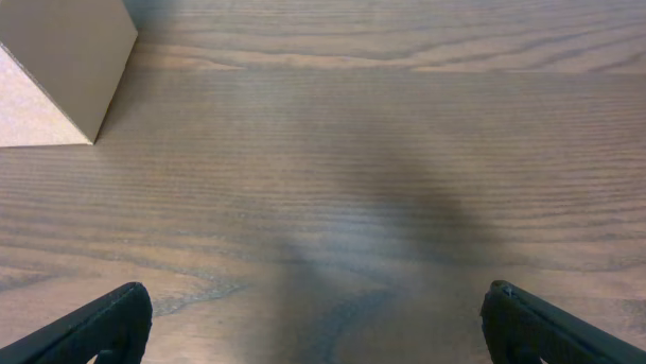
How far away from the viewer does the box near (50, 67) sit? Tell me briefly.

The depth is 20.4 cm.

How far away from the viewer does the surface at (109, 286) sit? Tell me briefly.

The depth is 19.0 cm.

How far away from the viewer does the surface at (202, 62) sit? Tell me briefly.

The depth is 29.2 cm.

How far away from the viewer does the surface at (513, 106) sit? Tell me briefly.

The depth is 26.2 cm.

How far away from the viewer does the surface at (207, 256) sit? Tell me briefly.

The depth is 20.0 cm.

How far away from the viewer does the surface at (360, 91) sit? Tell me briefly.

The depth is 27.2 cm.

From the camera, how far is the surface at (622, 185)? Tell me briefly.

Around 22.5 cm.

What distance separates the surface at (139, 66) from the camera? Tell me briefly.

The depth is 29.0 cm.

